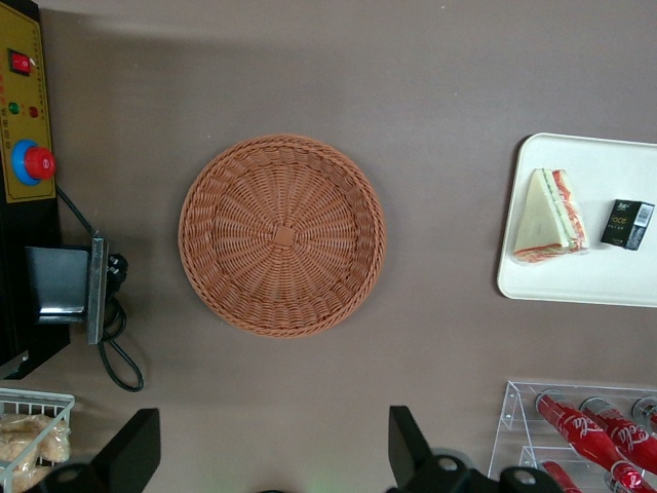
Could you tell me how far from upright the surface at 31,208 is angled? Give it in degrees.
1
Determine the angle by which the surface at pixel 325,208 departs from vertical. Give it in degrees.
89
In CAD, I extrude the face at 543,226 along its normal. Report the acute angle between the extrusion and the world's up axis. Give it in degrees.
88
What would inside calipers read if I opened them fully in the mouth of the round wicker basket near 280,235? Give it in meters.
0.274
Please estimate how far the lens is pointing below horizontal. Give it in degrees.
78
